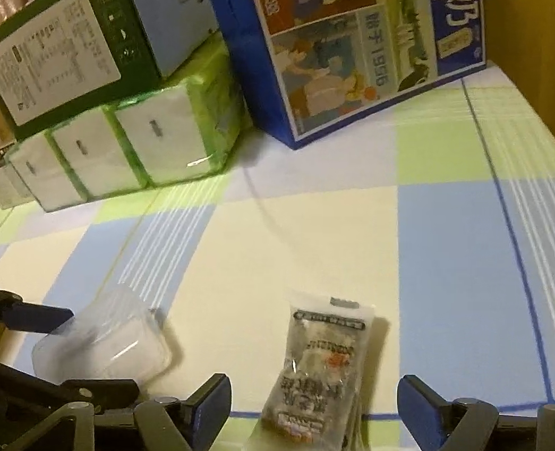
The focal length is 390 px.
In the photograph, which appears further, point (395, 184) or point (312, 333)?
point (395, 184)

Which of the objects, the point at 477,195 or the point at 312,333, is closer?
the point at 312,333

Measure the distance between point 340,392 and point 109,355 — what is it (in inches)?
6.22

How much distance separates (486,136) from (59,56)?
0.39 meters

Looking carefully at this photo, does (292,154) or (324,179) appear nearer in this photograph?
(324,179)

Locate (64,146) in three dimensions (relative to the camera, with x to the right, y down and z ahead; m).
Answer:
(-0.218, -0.088, 0.363)

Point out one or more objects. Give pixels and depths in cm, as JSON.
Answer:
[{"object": "table", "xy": [447, 238], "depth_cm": 23.8}]

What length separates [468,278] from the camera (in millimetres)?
212

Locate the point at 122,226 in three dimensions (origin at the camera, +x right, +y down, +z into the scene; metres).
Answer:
(-0.144, -0.003, 0.352)

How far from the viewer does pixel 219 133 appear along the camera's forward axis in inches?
13.84

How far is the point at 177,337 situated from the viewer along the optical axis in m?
0.24

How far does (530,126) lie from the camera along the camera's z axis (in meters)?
0.31

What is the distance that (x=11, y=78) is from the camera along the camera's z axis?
0.32 m

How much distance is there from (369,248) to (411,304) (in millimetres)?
52

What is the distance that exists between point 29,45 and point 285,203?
0.29 meters

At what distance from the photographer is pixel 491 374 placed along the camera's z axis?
16.5 centimetres

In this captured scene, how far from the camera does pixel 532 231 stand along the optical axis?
0.22m

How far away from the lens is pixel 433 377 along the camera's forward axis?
17.4 centimetres
